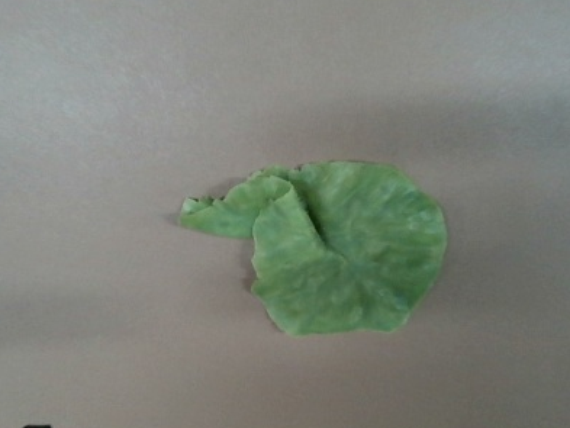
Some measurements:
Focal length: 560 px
Prompt: From the lettuce seen at (338, 247), how far is the spot at pixel (414, 299)? If it isn't there, say 'None'.
Response: I get 5.6 cm.

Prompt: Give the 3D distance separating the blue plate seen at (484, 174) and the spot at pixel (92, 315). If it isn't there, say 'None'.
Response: None

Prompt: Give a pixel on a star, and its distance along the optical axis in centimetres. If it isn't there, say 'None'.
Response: None

